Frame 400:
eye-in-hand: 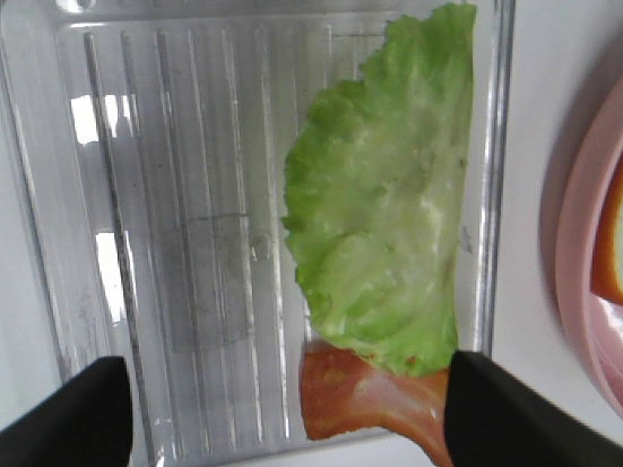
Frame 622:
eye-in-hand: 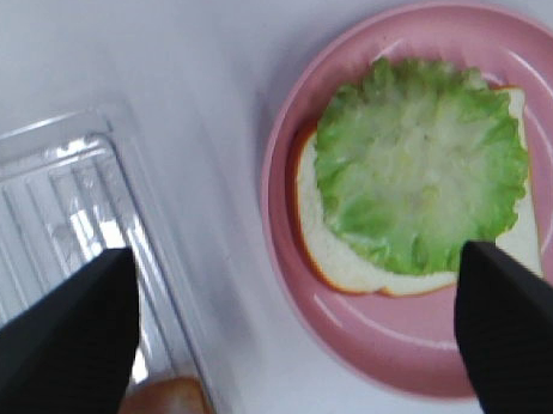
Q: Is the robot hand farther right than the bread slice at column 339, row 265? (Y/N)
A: N
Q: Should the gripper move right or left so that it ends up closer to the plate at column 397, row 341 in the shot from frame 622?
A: right
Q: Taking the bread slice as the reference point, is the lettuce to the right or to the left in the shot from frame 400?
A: left
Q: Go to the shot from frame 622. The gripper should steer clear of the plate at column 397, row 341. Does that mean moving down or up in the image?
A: up
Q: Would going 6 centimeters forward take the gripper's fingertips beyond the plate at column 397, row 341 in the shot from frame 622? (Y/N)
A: N
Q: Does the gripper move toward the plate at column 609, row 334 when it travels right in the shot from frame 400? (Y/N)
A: Y
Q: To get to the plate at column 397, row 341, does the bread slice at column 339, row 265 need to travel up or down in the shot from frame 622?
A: down
